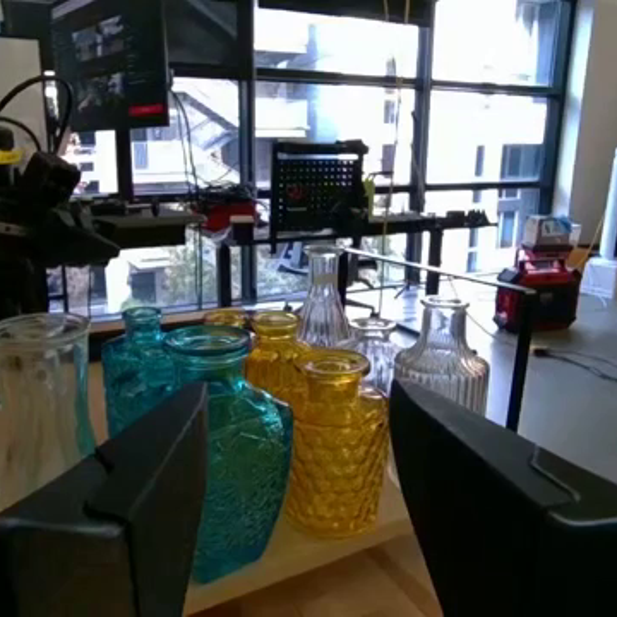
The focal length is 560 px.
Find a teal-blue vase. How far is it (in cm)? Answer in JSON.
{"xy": [209, 348], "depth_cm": 27.1}
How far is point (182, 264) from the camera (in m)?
3.296
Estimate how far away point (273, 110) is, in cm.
368.5
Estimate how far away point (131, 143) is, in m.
1.475
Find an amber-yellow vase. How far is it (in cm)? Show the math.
Location: (343, 427)
Opposite edges: (332, 537), (346, 351)
Span in pixels = sqrt((346 - 332)^2 + (537 - 351)^2) = 187 px
Real span: about 10.9 cm
Depth = focal length * real span / span in pixels = 560 * 10.9 / 187 = 32.6 cm
